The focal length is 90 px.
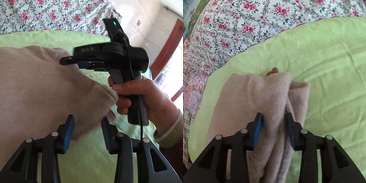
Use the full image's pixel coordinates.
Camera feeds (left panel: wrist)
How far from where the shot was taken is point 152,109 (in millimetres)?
126

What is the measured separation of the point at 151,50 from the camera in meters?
1.392

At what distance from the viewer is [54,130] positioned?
0.400ft

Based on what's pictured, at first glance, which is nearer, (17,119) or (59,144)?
(59,144)

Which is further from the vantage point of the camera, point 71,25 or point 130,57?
point 71,25

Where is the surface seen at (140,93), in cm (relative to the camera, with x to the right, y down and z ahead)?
(7.6, 0.2, 12.4)

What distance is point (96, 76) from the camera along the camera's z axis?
0.957ft

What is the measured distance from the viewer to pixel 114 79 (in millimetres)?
154

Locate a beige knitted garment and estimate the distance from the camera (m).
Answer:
(30,90), 0.141 m

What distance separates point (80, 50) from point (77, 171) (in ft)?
0.663

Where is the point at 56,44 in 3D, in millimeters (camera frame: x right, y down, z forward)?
(-141, -198, 320)

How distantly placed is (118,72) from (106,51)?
5.0cm

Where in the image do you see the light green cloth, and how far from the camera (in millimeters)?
(89,156), 129 millimeters

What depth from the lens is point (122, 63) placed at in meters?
0.134

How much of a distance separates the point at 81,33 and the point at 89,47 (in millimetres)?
406

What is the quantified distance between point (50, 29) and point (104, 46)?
0.390m

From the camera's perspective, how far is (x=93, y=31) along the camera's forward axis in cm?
51.3

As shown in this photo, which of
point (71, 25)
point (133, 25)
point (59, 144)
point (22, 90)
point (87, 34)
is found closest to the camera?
point (59, 144)

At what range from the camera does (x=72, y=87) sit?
0.178 m
